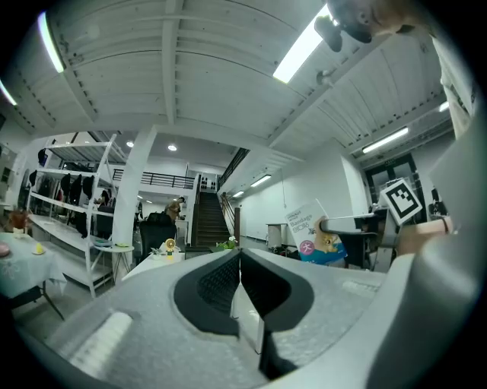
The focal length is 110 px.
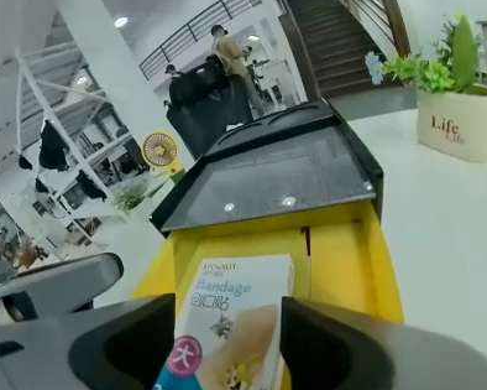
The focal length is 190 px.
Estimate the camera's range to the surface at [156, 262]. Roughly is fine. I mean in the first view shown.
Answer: The estimated depth of the surface at [156, 262] from the camera is 0.6 meters.
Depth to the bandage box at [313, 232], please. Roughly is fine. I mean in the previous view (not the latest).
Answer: In camera coordinates, the bandage box at [313, 232] has a depth of 0.2 meters.
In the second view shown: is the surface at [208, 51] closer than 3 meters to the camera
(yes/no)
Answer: No
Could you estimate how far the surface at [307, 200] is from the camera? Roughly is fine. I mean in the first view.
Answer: The scene depth at the surface at [307, 200] is 2.8 meters.
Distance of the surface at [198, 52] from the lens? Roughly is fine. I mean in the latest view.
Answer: The surface at [198, 52] appears at a camera distance of 5.8 meters.
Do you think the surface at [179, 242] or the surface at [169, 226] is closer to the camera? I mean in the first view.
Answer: Looking at the surface at [179, 242] and the surface at [169, 226], what sits nearer the lens is the surface at [169, 226].
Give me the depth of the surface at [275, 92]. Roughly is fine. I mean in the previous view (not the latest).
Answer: From the lens, the surface at [275, 92] is about 1.4 meters away.
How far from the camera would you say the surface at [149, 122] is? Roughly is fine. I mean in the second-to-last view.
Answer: The depth of the surface at [149, 122] is 1.6 meters.
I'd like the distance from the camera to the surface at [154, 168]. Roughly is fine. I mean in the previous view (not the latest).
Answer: The distance from the camera to the surface at [154, 168] is 6.5 meters.
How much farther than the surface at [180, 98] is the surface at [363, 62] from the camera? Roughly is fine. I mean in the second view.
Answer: Relative to the camera, the surface at [363, 62] is deeper than the surface at [180, 98] by 1.2 meters.
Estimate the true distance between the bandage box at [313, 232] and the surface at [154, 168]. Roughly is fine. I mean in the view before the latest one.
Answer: The direct distance between the bandage box at [313, 232] and the surface at [154, 168] works out to 8.8 meters.
